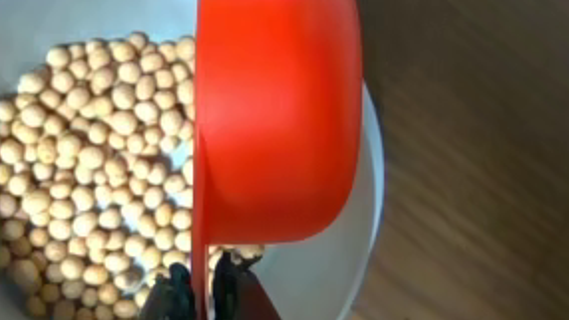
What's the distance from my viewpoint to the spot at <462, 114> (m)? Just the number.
0.278
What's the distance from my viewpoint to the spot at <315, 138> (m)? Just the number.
0.100
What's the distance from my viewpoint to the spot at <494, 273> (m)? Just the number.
0.278
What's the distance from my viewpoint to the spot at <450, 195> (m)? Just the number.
0.275
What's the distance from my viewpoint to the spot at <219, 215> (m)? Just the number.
0.101
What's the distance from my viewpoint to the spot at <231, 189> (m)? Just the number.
0.099
